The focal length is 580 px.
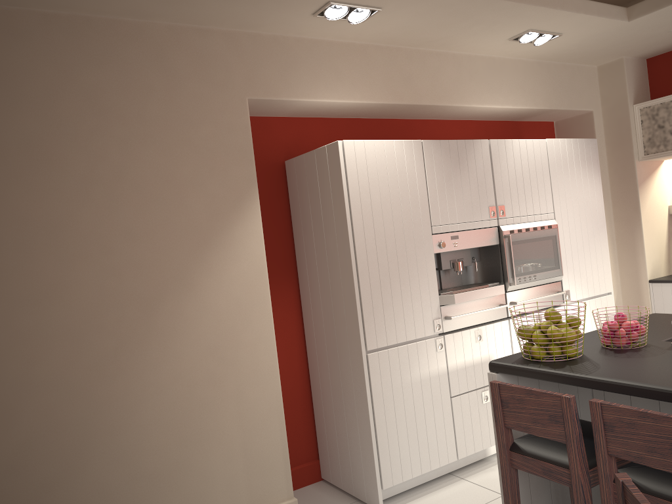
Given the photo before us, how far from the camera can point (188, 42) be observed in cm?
334

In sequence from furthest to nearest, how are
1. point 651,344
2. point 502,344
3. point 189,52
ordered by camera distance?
1. point 502,344
2. point 189,52
3. point 651,344

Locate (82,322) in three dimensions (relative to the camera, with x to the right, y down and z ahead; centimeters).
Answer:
(-129, 38, 297)

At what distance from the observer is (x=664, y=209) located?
5.37m

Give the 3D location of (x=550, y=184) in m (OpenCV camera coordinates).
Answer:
(1.65, -0.50, 4.48)

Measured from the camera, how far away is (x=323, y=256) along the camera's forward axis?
3.77 m

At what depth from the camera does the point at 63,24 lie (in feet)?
9.81

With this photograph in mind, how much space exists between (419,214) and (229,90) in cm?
142

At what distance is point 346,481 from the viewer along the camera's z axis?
3.82 m

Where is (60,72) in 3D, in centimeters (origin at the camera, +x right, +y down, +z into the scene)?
(-141, -90, 297)

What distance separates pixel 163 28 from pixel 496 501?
3.38 m

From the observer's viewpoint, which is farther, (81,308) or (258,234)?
(258,234)

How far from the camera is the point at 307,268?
3970 millimetres

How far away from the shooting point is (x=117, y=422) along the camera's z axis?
9.95ft

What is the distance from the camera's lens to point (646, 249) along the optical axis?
17.0 ft

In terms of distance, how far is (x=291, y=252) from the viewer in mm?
4105

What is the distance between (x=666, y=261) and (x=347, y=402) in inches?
137

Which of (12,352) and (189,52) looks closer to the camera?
(12,352)

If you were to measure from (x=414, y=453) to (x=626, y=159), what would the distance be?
11.0 feet

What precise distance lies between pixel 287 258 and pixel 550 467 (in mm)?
2329

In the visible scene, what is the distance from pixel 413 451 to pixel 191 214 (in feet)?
6.57

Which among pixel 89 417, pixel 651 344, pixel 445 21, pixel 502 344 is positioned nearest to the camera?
pixel 651 344

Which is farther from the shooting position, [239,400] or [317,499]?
[317,499]
